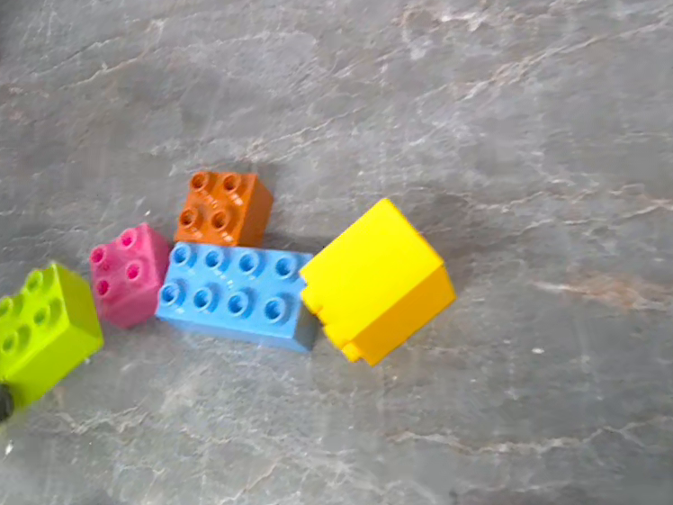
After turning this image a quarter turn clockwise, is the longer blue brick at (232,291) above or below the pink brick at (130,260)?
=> below
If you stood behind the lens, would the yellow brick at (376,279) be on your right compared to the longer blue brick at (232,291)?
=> yes
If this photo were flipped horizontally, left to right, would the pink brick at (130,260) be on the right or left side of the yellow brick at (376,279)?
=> right
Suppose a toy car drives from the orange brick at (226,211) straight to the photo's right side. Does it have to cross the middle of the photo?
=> yes
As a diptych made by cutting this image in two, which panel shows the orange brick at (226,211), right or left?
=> left
